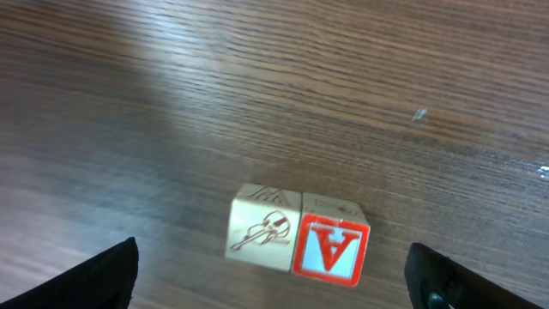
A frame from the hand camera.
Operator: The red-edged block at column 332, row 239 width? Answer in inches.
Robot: 1.2 in
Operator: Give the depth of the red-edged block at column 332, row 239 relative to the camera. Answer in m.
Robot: 0.123 m
